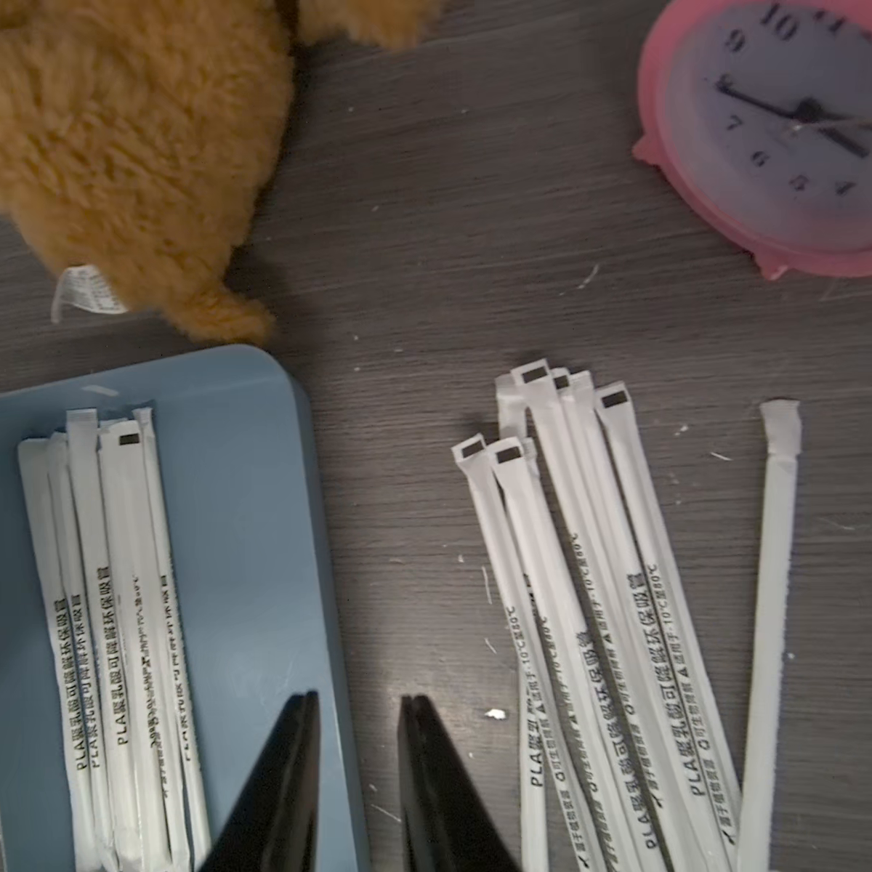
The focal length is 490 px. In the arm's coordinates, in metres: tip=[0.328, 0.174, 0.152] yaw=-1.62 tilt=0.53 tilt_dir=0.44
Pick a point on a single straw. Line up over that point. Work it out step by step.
Single straw: at (772, 604)
Where the gripper would land: (453, 553)
Error right in the image ≈ 0.127 m
Error up in the image ≈ -0.010 m
Image right, in the arm's axes = (cos(yaw), sin(yaw)) = (cos(-1.62), sin(-1.62)) = (-0.049, -0.999)
Image up, in the arm's axes = (-sin(yaw), cos(yaw)) = (0.999, -0.049)
Move = error right × image right + error up × image up = 0.127 × (-0.049, -0.999) + (-0.010) × (0.999, -0.049) = (-0.016, -0.126) m
Goal = tip + move = (0.328, 0.174) + (-0.016, -0.126) = (0.312, 0.048) m
Distance to move = √((-0.016)² + (-0.126)²) = 0.127 m
Lined up to begin with (within 0.02 m)? 0.127 ≥ 0.02, so no
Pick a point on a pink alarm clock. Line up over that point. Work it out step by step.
Pink alarm clock: at (812, 128)
Where the gripper would land: (453, 553)
Error right in the image ≈ 0.121 m
Error up in the image ≈ 0.147 m
Image right, in the arm's axes = (cos(yaw), sin(yaw)) = (cos(-1.62), sin(-1.62)) = (-0.049, -0.999)
Image up, in the arm's axes = (-sin(yaw), cos(yaw)) = (0.999, -0.049)
Move = error right × image right + error up × image up = 0.121 × (-0.049, -0.999) + 0.147 × (0.999, -0.049) = (0.141, -0.128) m
Goal = tip + move = (0.328, 0.174) + (0.141, -0.128) = (0.469, 0.046) m
Distance to move = √(0.141² + (-0.128)²) = 0.190 m
Lined up to begin with (within 0.02 m)? 0.190 ≥ 0.02, so no
